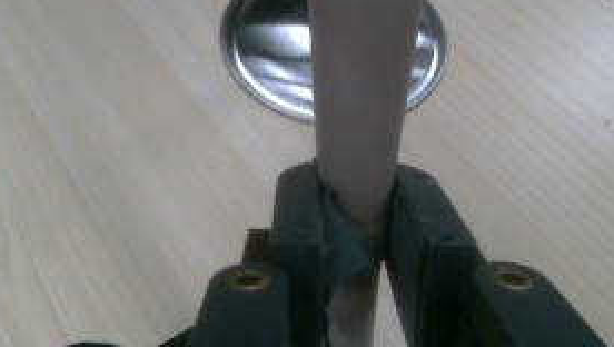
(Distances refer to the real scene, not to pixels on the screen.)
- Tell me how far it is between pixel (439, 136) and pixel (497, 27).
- 0.105 metres
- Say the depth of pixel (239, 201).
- 0.256 metres
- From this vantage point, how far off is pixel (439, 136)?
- 0.282 metres
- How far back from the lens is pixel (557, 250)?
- 0.253 metres
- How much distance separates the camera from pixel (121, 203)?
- 0.251 metres
